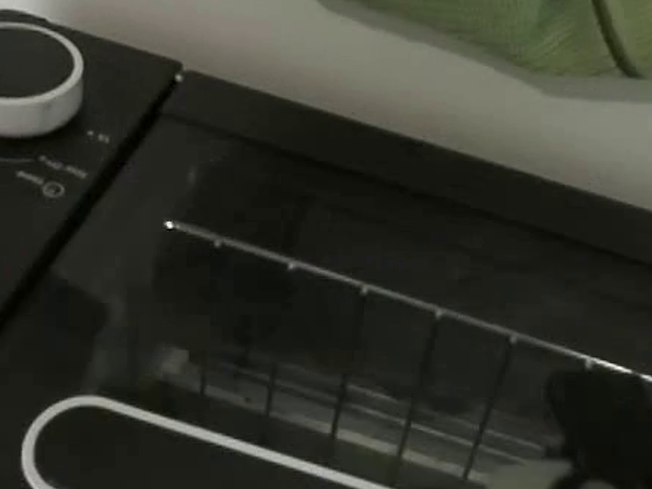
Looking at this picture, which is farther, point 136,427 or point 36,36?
point 36,36

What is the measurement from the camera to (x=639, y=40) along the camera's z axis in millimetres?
333

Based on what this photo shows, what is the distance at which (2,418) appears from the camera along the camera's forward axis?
0.284m

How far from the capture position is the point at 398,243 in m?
0.349

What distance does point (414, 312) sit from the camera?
333 mm

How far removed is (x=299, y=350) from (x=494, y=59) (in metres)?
0.126

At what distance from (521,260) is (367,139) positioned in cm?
6.9

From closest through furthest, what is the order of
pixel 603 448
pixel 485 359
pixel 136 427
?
pixel 603 448, pixel 136 427, pixel 485 359

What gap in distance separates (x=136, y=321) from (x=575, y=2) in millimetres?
166

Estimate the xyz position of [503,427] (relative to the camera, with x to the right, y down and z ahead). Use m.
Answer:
(0.053, 0.054, 0.315)

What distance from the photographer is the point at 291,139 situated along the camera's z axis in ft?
1.219

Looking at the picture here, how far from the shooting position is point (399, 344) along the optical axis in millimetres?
327

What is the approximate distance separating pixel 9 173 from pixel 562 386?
0.228m

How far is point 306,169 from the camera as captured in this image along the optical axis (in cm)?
36.5

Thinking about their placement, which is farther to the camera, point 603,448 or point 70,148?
point 70,148

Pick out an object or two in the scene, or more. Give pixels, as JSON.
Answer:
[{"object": "glass", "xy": [376, 241]}]

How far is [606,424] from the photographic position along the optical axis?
0.144 meters

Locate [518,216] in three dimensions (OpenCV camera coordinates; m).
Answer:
(0.064, -0.009, 0.359)
